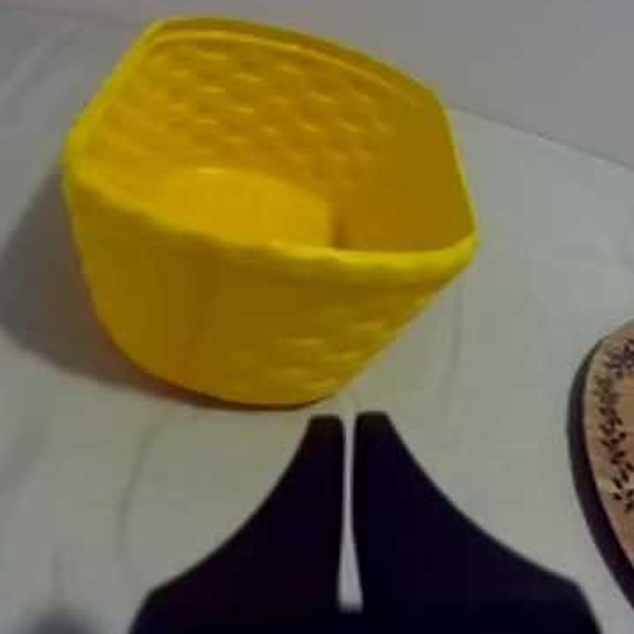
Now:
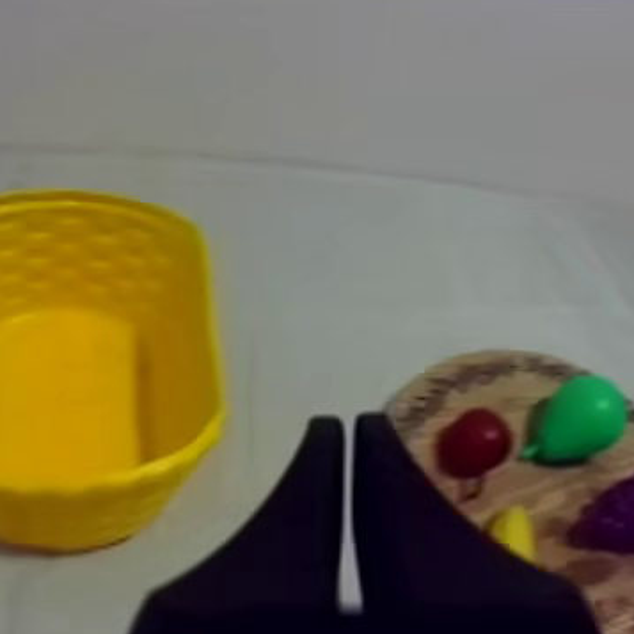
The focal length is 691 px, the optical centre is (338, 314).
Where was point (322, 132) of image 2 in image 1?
[528, 93]
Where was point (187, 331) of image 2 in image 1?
[411, 191]
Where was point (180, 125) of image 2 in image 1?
[388, 56]
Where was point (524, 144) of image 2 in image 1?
out of view
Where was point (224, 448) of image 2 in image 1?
[422, 345]
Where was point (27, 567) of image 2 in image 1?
[163, 416]
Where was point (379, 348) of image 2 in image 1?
[584, 295]
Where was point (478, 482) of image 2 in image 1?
out of view
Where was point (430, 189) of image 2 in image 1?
[624, 178]
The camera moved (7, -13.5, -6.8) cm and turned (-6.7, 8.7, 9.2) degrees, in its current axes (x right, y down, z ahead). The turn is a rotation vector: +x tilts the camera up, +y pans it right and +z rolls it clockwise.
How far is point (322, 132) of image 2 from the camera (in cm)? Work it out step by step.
In image 1: (528, 93)
Lens distortion: too large to triangulate
Depth: about 74.2 cm
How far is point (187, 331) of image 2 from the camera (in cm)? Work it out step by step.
In image 1: (411, 191)
Lens distortion: small
Corrected for the turn = (411, 191) rotated by (6.7, -8.7, -9.2) degrees = (279, 104)
Parallax in y = 104 - 331 = -227 px
Pixels from centre = 104 - 314 = -210 px
Depth = (focal length * move down - pixels from centre * move ahead) / parallax = (691 * (-13.5) - (-210) * (-6.8)) / (-227) = (-9328.5 - 1428) / (-227) = -10756.5 / (-227) = 47.4 cm
